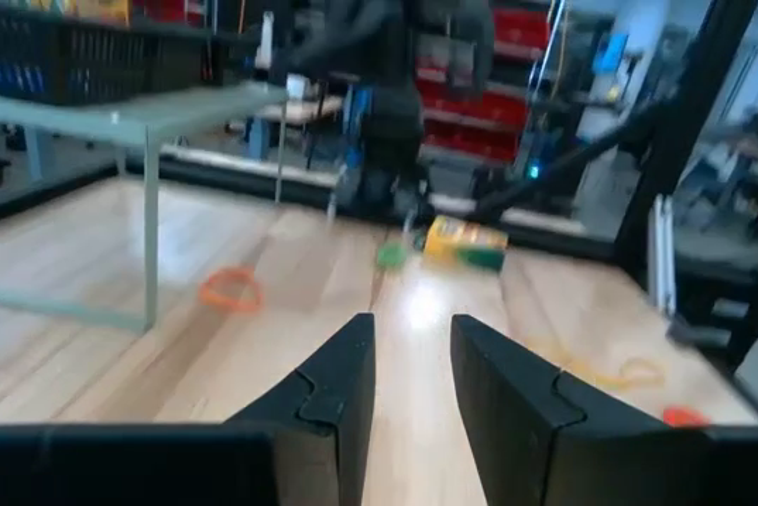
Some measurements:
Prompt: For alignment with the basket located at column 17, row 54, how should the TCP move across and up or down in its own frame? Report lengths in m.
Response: Go 0.224 m to the left and 0.078 m up.

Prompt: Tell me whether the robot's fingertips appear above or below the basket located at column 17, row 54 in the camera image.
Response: In the camera image, the robot's fingertips are below the basket located at column 17, row 54.

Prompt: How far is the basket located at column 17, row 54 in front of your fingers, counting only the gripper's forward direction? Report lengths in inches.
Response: 7.8 in more.

